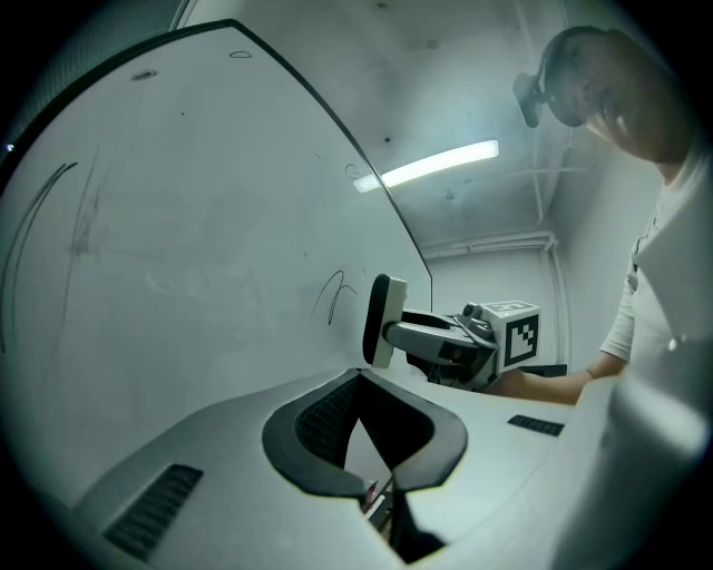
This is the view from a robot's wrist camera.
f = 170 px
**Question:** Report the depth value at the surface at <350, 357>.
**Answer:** 240 millimeters

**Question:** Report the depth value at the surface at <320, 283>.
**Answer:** 202 millimeters

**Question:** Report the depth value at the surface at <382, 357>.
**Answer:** 191 millimeters

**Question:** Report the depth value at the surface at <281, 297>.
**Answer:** 155 millimeters

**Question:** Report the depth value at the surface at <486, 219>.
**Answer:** 2066 millimeters

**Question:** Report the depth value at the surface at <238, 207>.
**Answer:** 121 millimeters

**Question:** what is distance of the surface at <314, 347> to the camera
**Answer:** 185 millimeters

